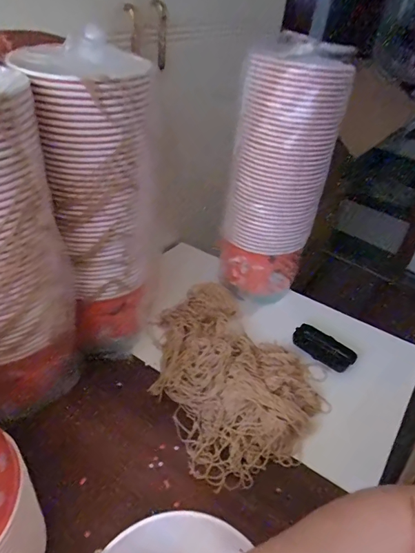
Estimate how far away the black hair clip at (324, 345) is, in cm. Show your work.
Edge pixels: (293, 332), (352, 364)
Physical size ≈ 12.1 cm
Size in the image = √((352 − 293)² + (364 − 332)²) = 67 px
Focal length ≈ 410 px
Depth = focal length × physical size ÷ size in the image = 410 × 12.1 ÷ 67 = 74.0 cm
